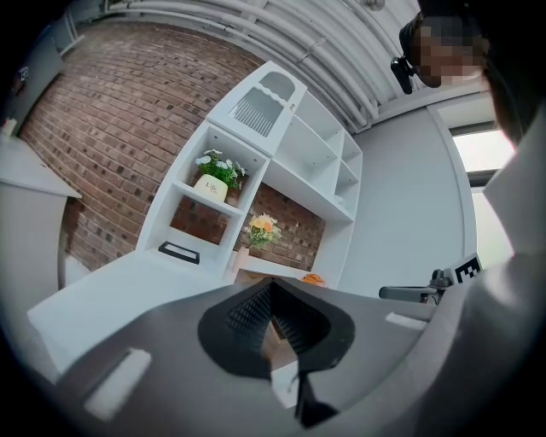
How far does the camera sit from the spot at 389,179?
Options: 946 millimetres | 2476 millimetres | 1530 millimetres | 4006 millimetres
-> 946 millimetres
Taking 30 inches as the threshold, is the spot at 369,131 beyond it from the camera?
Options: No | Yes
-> Yes
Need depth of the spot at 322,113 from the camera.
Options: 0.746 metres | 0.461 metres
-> 0.746 metres
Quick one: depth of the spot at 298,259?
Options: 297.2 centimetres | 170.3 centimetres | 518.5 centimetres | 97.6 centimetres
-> 97.6 centimetres
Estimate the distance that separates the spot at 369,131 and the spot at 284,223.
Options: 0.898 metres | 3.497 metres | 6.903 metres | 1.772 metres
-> 1.772 metres
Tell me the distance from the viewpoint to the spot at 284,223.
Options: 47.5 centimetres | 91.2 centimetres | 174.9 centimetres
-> 91.2 centimetres
